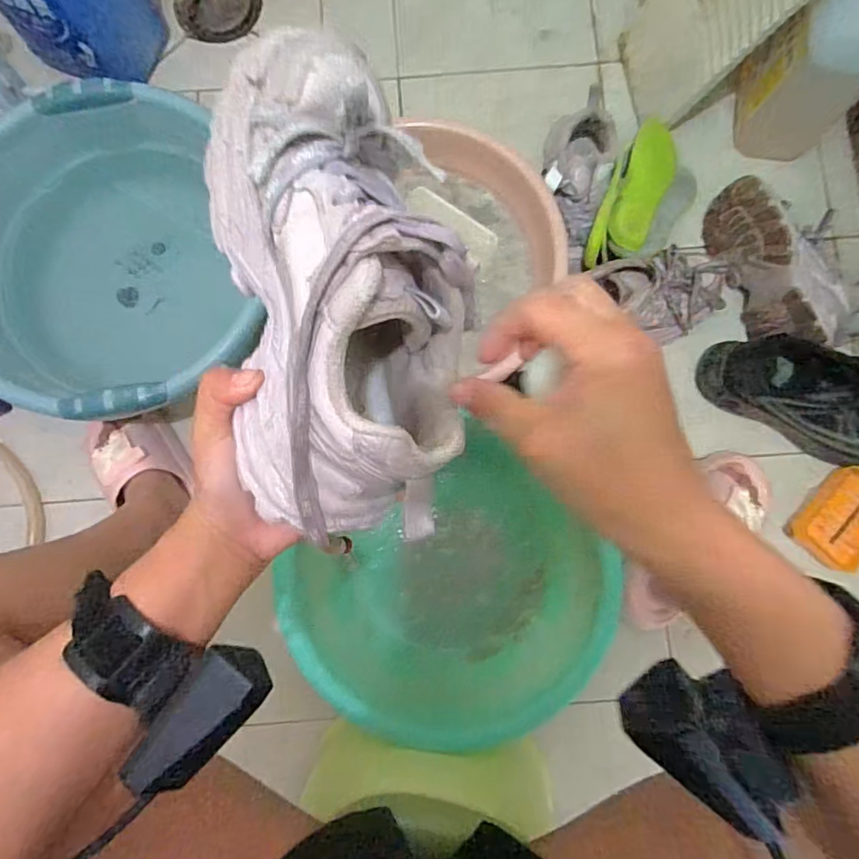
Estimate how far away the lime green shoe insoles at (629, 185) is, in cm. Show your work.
Opposite edges: (659, 121), (590, 269)
Physical size across the view ≈ 20.9 cm
Apparent size = √((659 − 590)² + (269 − 121)²) = 163 px
Focal length ≈ 530 px
Distance from the camera = focal length × physical size / apparent size = 530 × 20.9 / 163 = 68.0 cm
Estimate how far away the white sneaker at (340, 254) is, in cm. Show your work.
Opposite edges: (314, 28), (369, 528)
Physical size across the view ≈ 23.0 cm
Apparent size = √((369 − 314)² + (528 − 28)²) = 503 px
Distance from the camera = focal length × physical size / apparent size = 530 × 23.0 / 503 = 24.2 cm
